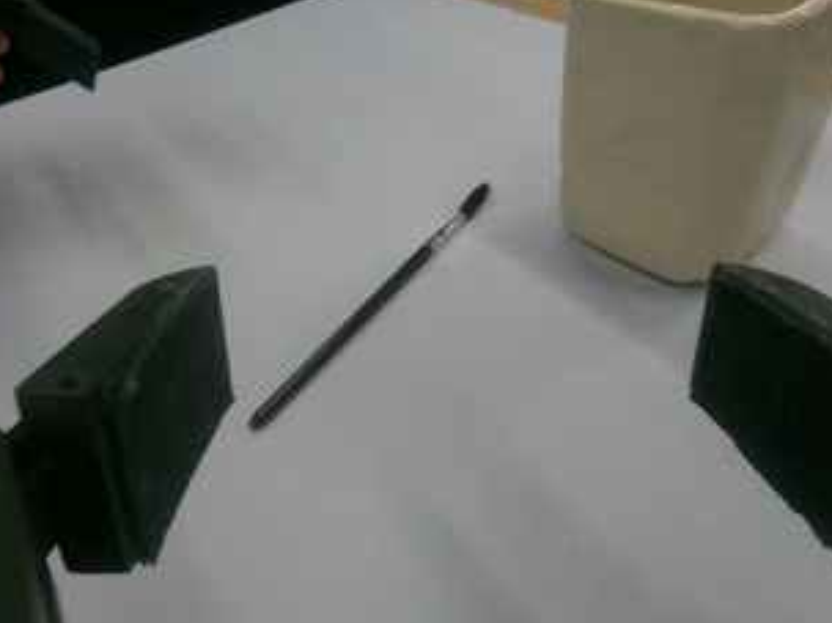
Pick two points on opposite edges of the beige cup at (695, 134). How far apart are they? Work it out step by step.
Physical size ≈ 9.3 cm
Edge pixels: (564, 134), (819, 134)
Apparent size = 819 - 564 = 255 px
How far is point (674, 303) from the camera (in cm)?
24.0
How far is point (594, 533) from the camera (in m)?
0.177
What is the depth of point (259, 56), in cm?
49.6
